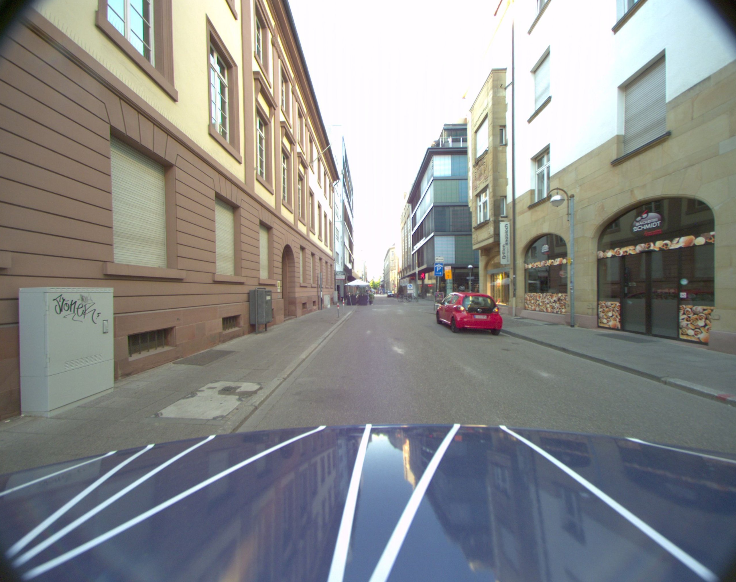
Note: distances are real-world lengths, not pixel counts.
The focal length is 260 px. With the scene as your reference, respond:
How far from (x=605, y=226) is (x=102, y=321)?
39.6ft

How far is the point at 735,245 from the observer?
5.11m

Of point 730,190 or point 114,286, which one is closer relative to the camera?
point 114,286

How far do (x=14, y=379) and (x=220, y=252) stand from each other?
506 cm

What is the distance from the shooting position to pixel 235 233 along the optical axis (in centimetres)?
804

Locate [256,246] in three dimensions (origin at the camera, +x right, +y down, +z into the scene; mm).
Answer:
(-3948, -1591, 9330)

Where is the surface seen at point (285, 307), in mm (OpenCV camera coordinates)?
(-4313, 879, 13784)

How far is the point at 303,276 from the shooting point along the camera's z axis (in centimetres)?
1616

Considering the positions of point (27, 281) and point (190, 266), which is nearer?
point (27, 281)

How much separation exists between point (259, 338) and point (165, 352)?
3.32 m

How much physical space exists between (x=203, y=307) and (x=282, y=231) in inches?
258

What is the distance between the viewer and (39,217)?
328 cm

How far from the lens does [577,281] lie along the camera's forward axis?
29.8ft

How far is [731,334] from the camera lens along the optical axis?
517 centimetres

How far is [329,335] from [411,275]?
113ft

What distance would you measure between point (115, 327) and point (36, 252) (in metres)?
1.40

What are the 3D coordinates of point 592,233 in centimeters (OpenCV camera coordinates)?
(731, -185, 844)

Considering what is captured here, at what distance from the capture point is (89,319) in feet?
11.3

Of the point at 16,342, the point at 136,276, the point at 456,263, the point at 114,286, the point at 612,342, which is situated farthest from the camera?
the point at 456,263

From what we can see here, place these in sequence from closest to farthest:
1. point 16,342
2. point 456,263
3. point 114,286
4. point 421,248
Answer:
point 16,342 → point 114,286 → point 456,263 → point 421,248

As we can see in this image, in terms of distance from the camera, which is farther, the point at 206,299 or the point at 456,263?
the point at 456,263

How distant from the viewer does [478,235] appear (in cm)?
1587

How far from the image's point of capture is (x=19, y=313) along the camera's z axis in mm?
2903
